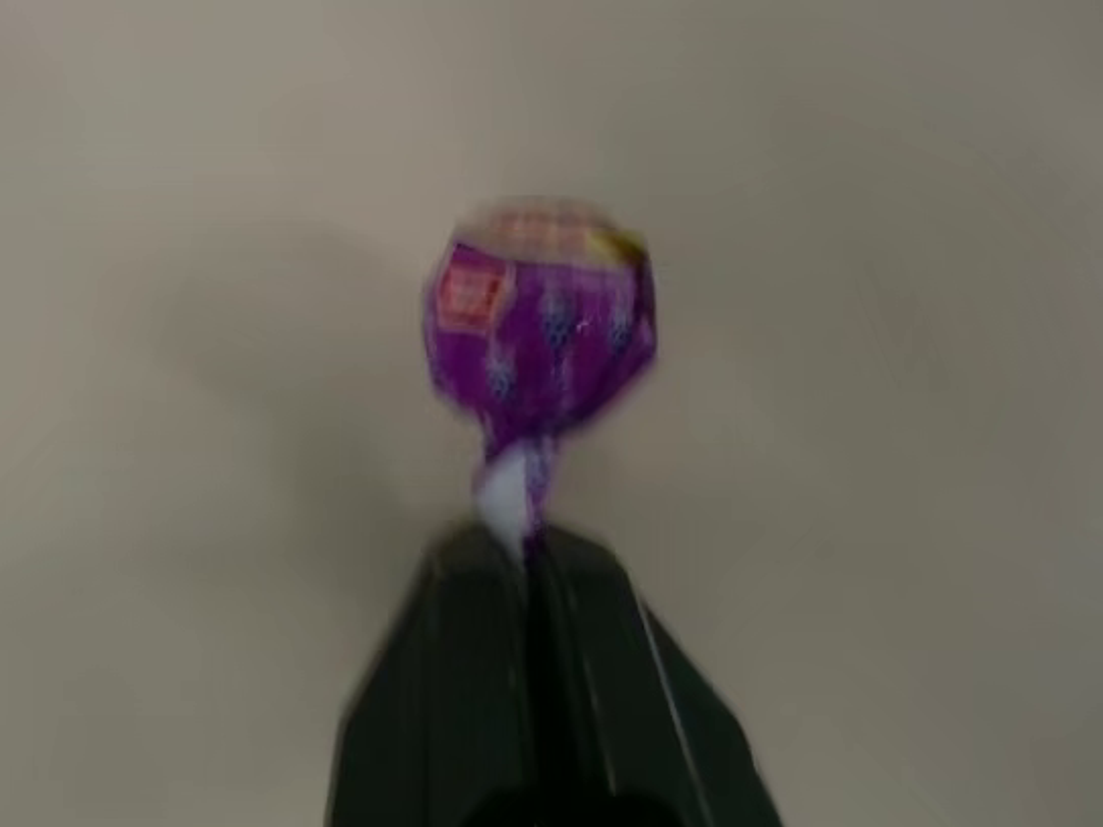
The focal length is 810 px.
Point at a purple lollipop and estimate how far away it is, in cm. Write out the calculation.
Position in the image: (539, 336)
Edges: (433, 277), (611, 402)
Apparent size = sqrt((611 - 433)^2 + (402 - 277)^2) = 218 px
True size ≈ 2.6 cm
Distance = focal length * true size / apparent size = 810 * 2.6 / 218 = 9.7 cm
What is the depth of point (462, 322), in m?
0.093
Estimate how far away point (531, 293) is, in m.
0.090
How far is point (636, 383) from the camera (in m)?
0.099
